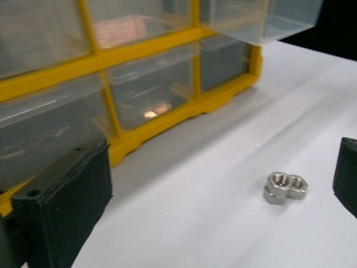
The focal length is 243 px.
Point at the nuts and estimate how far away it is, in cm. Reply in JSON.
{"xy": [285, 185], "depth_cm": 22.9}
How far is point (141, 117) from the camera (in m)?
0.288
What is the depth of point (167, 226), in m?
0.215
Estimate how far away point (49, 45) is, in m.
0.189
